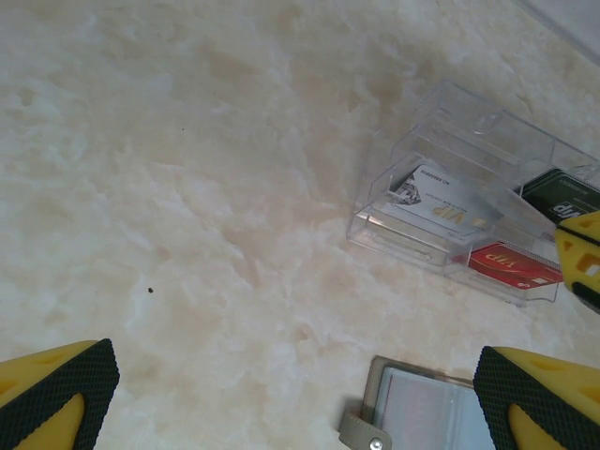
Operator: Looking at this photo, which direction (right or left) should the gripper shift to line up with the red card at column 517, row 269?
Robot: right
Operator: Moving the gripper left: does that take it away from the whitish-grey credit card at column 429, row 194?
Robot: yep
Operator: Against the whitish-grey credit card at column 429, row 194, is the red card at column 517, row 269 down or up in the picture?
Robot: down
